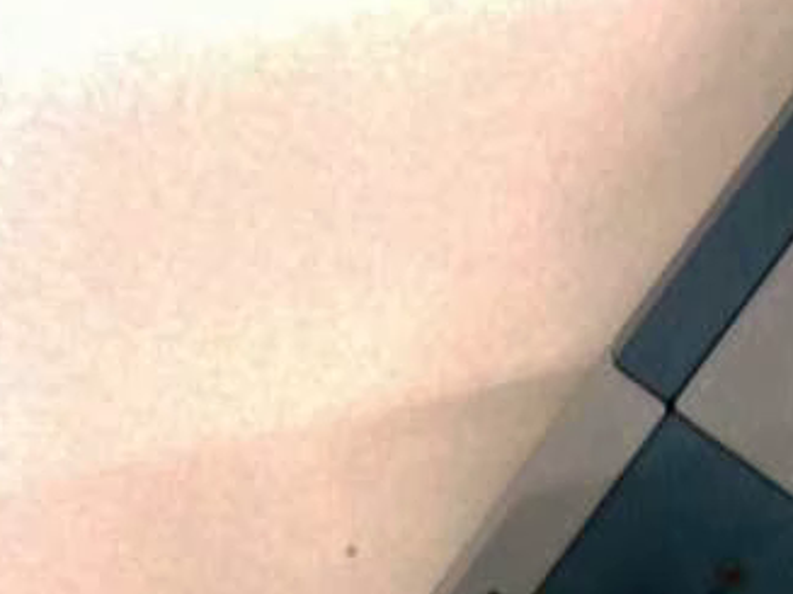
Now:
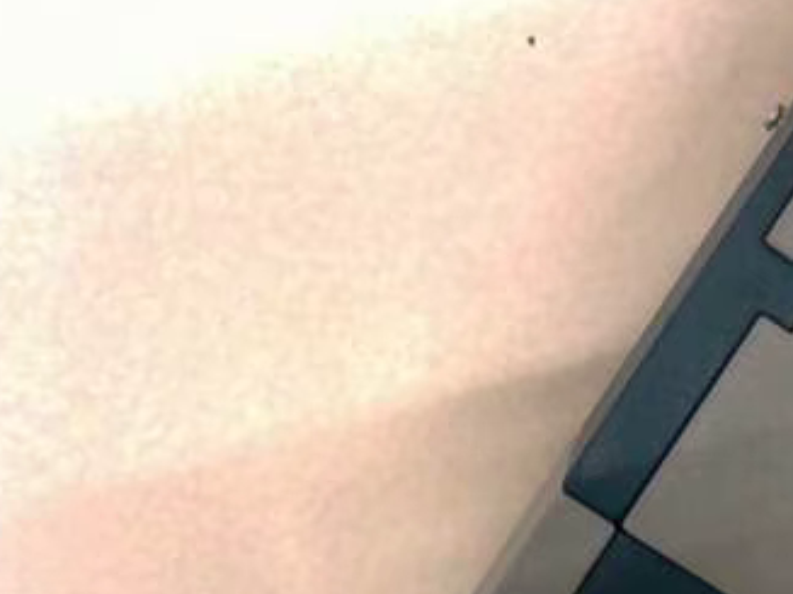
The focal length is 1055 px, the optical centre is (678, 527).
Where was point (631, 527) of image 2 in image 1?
[684, 407]
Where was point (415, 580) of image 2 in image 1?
[432, 493]
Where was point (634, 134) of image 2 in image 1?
[679, 46]
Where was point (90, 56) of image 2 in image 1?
out of view
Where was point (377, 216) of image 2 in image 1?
[412, 115]
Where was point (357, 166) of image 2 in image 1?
[395, 61]
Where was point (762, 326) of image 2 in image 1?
out of view
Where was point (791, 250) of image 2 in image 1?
out of view
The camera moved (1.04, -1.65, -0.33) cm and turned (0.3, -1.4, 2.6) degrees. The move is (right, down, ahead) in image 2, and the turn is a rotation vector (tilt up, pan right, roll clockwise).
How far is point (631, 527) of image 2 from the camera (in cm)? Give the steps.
Same point in image 1: (684, 407)
Lens distortion: small
Corrected for the turn = (684, 407) rotated by (-0.3, 1.4, -2.6) degrees = (704, 412)
Parallax in y = 412 - 527 = -115 px
Pixels from centre = 412 - 527 = -115 px
Depth = (focal length * move down - pixels from centre * move ahead) / parallax = (1055 * (-1.65) - (-115) * (-0.33)) / (-115) = (-1740.75 - 37.95) / (-115) = -1778.7 / (-115) = 15.5 cm
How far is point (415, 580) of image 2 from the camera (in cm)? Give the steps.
Same point in image 1: (432, 493)
Lens distortion: small
Corrected for the turn = (432, 493) rotated by (-0.3, 1.4, -2.6) degrees = (458, 509)
Parallax in y = 509 - 580 = -71 px
Pixels from centre = 509 - 527 = -18 px
Depth = (focal length * move down - pixels from centre * move ahead) / parallax = (1055 * (-1.65) - (-18) * (-0.33)) / (-71) = (-1740.75 - 5.94) / (-71) = -1746.69 / (-71) = 24.6 cm
